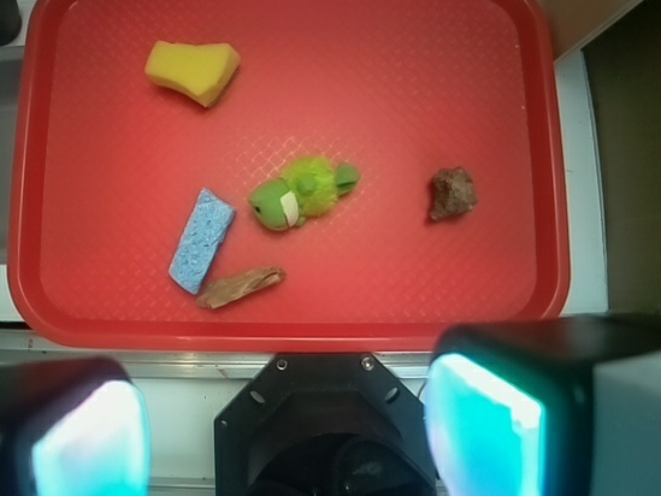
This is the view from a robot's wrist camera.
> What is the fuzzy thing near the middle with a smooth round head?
It is a small plush toy.
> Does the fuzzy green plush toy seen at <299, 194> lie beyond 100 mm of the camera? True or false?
true
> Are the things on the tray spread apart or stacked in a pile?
Spread apart
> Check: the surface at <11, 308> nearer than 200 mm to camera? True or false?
false
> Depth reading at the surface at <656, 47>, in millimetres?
258 mm
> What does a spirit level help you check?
It helps you check whether a surface is perfectly horizontal or vertical.
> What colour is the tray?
The tray is red.
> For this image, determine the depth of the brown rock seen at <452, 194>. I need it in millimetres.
281 mm
